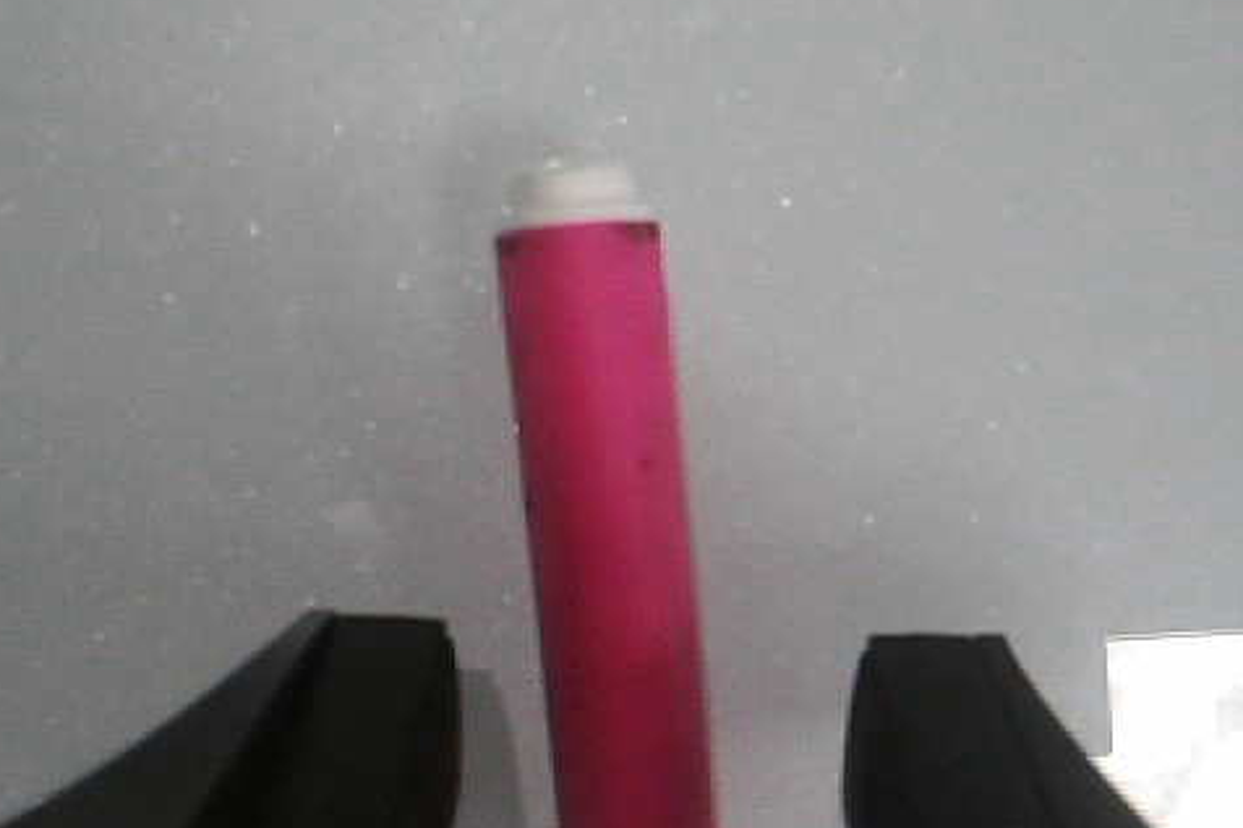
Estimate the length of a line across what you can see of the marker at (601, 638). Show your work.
True size ≈ 1.5 cm
Edge pixels: (541, 645), (699, 629)
Size in pixels = √((699 − 541)² + (645 − 629)²) = 159 px
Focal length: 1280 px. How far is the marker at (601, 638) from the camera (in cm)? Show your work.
Distance = focal length × true size ÷ size in pixels = 1280 × 1.5 ÷ 159 = 12.1 cm
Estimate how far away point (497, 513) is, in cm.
13.5
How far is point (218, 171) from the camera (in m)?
0.13
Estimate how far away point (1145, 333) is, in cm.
13.6
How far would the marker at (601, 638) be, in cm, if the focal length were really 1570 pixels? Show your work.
Distance = focal length × true size ÷ size in pixels = 1570 × 1.5 ÷ 159 = 14.8 cm
